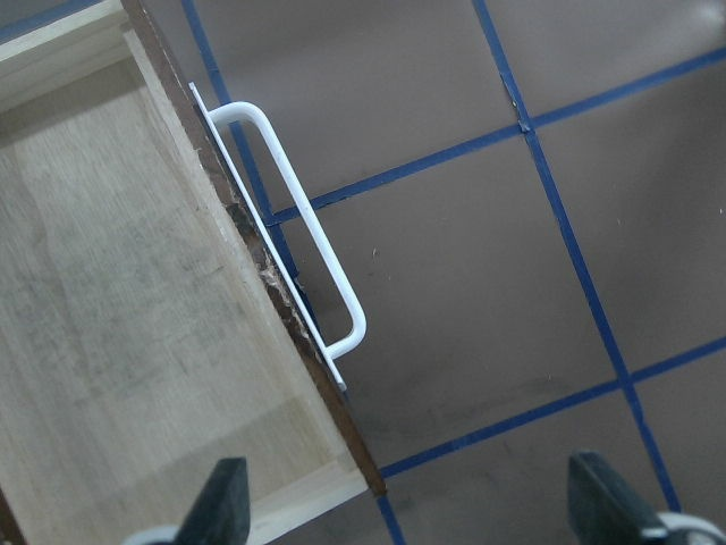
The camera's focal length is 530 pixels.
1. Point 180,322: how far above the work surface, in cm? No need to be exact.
Its height is 12 cm.
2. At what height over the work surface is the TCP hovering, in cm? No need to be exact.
The tips are 30 cm up.
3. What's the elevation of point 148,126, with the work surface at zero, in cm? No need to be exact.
It's 12 cm up.
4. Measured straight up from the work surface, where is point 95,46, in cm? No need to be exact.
Its height is 15 cm.
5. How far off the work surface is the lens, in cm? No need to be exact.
The camera is at 46 cm.
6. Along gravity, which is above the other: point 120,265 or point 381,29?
It's point 120,265.
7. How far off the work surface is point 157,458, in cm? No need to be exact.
It's 12 cm up.
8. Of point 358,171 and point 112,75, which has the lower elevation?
It's point 358,171.
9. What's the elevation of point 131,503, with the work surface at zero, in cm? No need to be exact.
It's 12 cm up.
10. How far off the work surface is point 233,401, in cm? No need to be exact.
Its height is 12 cm.
